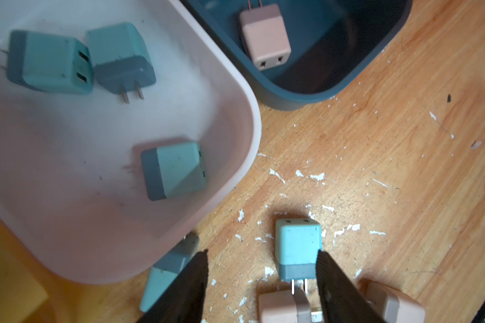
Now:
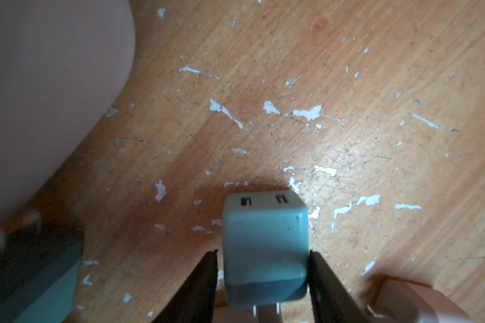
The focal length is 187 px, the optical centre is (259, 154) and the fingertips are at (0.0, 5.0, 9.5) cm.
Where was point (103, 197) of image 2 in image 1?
[212, 217]
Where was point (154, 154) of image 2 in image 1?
[240, 195]
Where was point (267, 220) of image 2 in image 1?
[301, 229]
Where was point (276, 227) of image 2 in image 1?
[306, 232]
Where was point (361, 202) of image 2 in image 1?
[349, 228]
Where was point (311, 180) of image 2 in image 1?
[320, 213]
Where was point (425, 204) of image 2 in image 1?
[387, 231]
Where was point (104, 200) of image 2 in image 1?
[212, 218]
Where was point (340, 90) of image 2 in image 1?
[333, 165]
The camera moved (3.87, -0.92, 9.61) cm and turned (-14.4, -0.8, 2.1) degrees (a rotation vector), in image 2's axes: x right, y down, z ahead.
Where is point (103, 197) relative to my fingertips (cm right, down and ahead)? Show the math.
Match in image 1: (212, 217)
Lens distortion: small
With the camera's turn undone = (212, 217) rotated by (14.4, 0.8, -2.1) degrees = (218, 169)
Parallax in x = 218 − 103 = 115 px
Pixels from centre = 218 − 259 = -41 px
Depth = (focal length × move right − pixels from centre × move ahead) / parallax = (187 × 3.87 − (-41) × 9.61) / 115 = (723.69 − (-394.01)) / 115 = 1117.7 / 115 = 9.7 cm
Right of the camera ≈ -8.2 cm
Down from the camera ≈ 2.1 cm
Offset = (right, down, depth) − fingertips = (-8.2, 2.1, 9.7) − (0.0, 5.0, 9.5) = (-8.2, -2.9, 0.2) cm
Would the fingertips close on that exact spot? no
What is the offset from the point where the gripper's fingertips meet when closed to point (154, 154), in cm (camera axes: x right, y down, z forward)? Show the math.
Match in image 1: (240, 195)
Lens distortion: small
With the camera's turn undone = (240, 195) rotated by (14.4, 0.8, -2.1) degrees = (244, 148)
Parallax in x = 244 − 154 = 90 px
Pixels from centre = 244 − 259 = -15 px
Depth = (focal length × move right − pixels from centre × move ahead) / parallax = (187 × 3.87 − (-15) × 9.61) / 90 = (723.69 − (-144.15)) / 90 = 867.84 / 90 = 9.6 cm
Right of the camera = (x − centre x) × depth / focal length = (154 − 259) × 9.6 / 187 = -5.4 cm
Down from the camera = (y − centre y) × depth / focal length = (154 − 154) × 9.6 / 187 = 0.0 cm
Offset = (right, down, depth) − fingertips = (-5.4, 0.0, 9.6) − (0.0, 5.0, 9.5) = (-5.4, -5.0, 0.1) cm
Would the fingertips close on that exact spot? no
